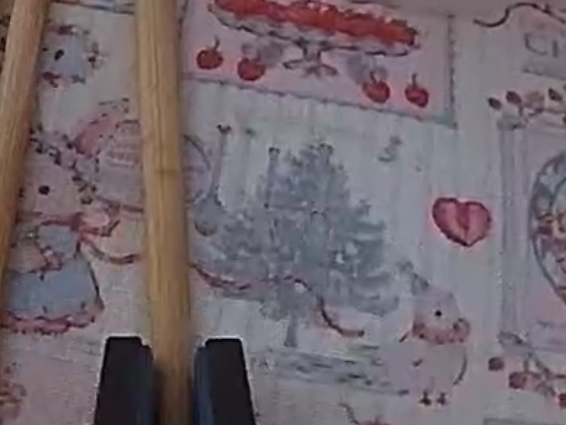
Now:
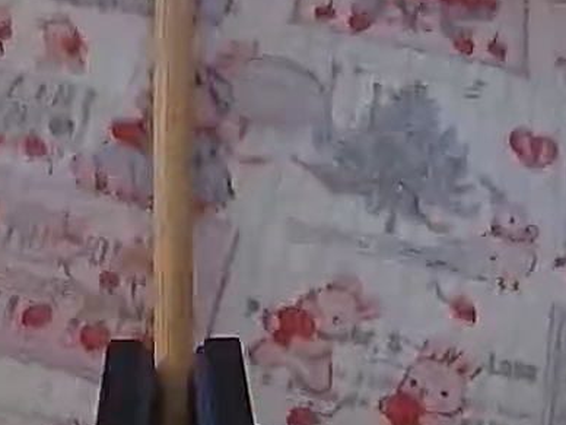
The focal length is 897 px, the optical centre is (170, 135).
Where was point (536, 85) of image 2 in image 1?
[463, 137]
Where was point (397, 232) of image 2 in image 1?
[300, 343]
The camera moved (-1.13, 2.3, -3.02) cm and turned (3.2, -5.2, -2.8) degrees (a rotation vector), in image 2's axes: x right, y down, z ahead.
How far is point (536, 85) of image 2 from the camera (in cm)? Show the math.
Same point in image 1: (463, 137)
Lens distortion: too large to triangulate
Depth by eye ≈ 18.3 cm
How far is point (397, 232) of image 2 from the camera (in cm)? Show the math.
Same point in image 1: (300, 343)
Lens distortion: too large to triangulate
Depth by eye ≈ 16.2 cm
